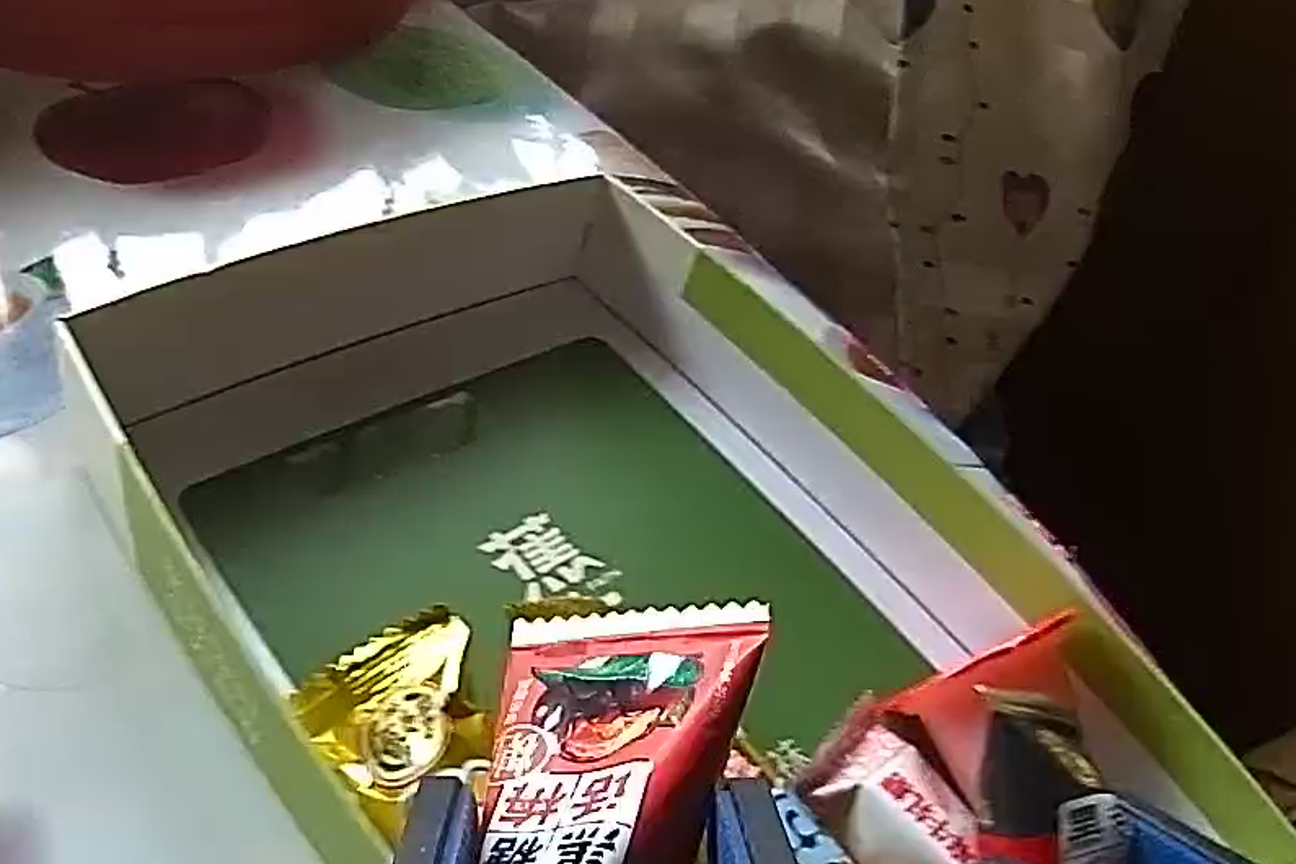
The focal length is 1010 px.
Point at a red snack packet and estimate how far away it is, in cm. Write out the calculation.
Location: (621, 709)
Edges: (485, 801), (704, 824)
Size in the image = sqrt((704 - 485)**2 + (824 - 801)**2) = 220 px
True size ~ 2.5 cm
Distance = focal length * true size / size in the image = 1010 * 2.5 / 220 = 11.5 cm
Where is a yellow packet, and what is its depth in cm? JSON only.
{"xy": [387, 716], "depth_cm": 16.0}
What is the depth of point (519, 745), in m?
0.113
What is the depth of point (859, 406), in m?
0.223
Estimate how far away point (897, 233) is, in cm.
55.3
